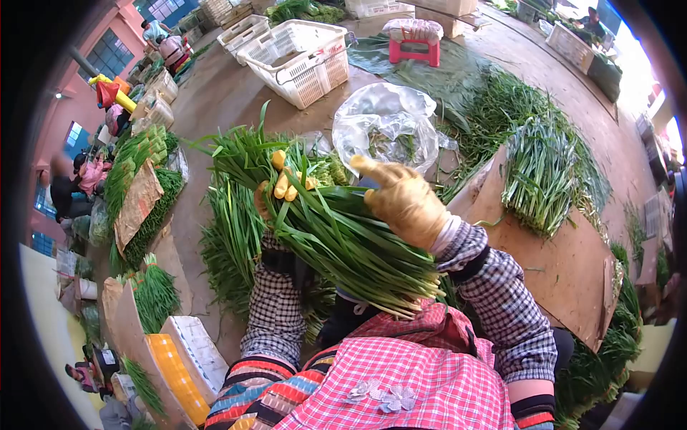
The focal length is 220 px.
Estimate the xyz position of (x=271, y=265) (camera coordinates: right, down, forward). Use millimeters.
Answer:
(-139, 69, 345)

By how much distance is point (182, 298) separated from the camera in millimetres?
1024

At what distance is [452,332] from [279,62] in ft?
5.77

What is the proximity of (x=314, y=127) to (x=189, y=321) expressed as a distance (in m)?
1.29

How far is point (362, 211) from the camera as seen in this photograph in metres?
0.33

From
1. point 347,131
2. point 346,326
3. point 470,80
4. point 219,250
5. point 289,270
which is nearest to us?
point 289,270

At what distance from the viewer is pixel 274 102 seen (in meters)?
1.30

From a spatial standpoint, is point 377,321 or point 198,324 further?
point 198,324

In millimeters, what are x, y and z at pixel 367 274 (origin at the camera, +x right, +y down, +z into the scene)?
(19, 77, 327)

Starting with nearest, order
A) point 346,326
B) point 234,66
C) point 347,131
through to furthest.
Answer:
point 346,326 → point 347,131 → point 234,66

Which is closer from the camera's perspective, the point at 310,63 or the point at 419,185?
the point at 419,185

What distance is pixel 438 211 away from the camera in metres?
0.28

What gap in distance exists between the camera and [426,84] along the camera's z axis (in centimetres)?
111.3

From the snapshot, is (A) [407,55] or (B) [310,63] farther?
(A) [407,55]

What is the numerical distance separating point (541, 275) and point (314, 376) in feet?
1.92

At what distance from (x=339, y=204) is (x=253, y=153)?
147mm

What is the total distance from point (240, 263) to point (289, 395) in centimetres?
41.2

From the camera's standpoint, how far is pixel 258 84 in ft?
4.50

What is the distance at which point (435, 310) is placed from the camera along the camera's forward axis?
383 mm

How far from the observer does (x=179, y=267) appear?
105.8 centimetres

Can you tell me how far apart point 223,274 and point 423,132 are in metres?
1.02

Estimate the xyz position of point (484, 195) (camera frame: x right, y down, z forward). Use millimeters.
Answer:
(331, -71, 487)

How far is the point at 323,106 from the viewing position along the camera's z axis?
3.785 ft
